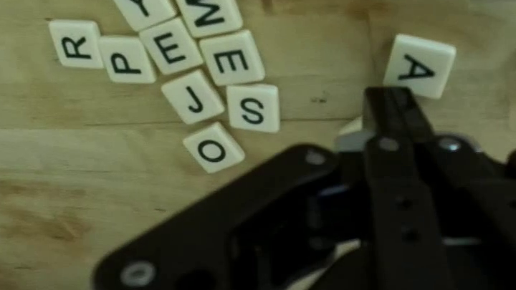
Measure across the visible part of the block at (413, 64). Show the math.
Real size: about 2.0 cm
Opposite edges: (388, 58), (449, 74)
Apparent size = sqrt((449 - 388)^2 + (74 - 58)^2) = 63 px
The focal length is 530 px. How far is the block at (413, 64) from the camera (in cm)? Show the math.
Distance = focal length * real size / apparent size = 530 * 2.0 / 63 = 16.8 cm
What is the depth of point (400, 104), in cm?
15.2
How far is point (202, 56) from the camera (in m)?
0.185
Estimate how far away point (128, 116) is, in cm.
21.3
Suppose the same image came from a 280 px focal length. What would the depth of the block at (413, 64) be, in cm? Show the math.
Distance = focal length * real size / apparent size = 280 * 2.0 / 63 = 8.9 cm
